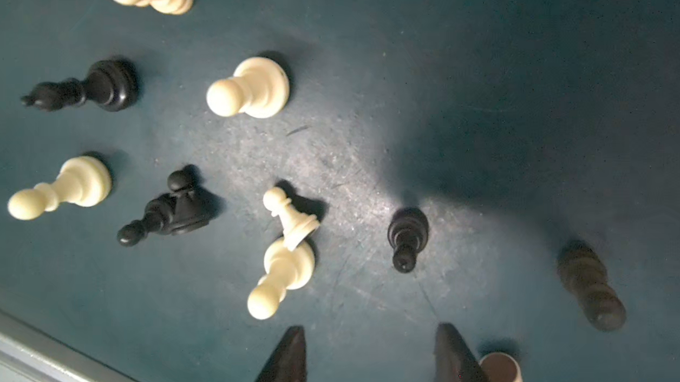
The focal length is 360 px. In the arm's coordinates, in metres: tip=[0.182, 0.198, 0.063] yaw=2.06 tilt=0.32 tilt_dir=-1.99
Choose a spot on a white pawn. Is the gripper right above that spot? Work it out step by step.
White pawn: at (83, 181)
Where the gripper would land: (387, 244)
Error right in the picture ~ -0.132 m
Error up in the picture ~ 0.020 m
Picture right, in the arm's axes = (cos(yaw), sin(yaw)) = (cos(2.06), sin(2.06)) = (-0.470, 0.883)
Picture up, in the arm's axes = (-sin(yaw), cos(yaw)) = (-0.883, -0.470)
Move = error right * picture right + error up * picture up = -0.132 * (-0.470, 0.883) + 0.020 * (-0.883, -0.470) = (0.044, -0.126) m
Goal = tip + move = (0.182, 0.198) + (0.044, -0.126) = (0.226, 0.072) m
Distance to move = sqrt(0.044**2 + (-0.126)**2) = 0.133 m
Lined up (within 0.02 m)? 0.133 >= 0.02, so no
